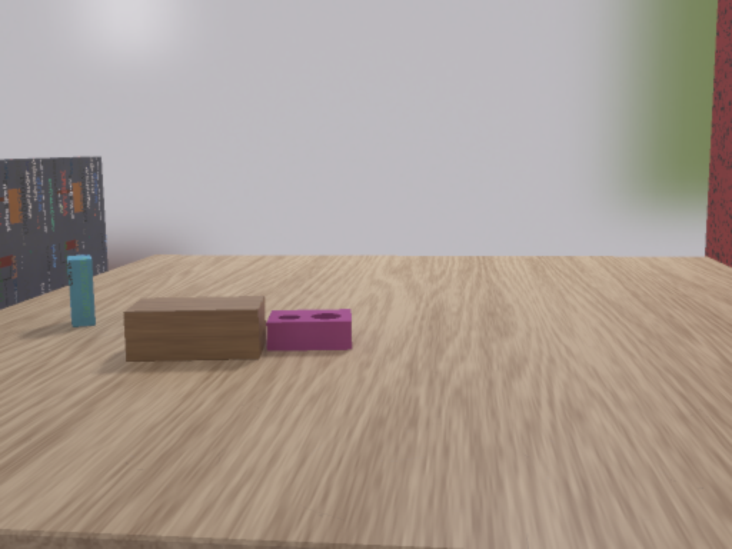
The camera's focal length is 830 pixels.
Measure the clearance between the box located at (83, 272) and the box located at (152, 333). Roughly 4.7 inches
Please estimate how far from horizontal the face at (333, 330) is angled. Roughly 90 degrees
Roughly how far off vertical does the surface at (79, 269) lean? Roughly 0 degrees
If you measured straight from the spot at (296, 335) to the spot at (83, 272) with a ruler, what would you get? Roughly 10.9 inches
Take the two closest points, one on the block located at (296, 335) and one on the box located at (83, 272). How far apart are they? Roughly 8.4 inches
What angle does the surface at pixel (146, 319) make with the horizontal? Roughly 88 degrees
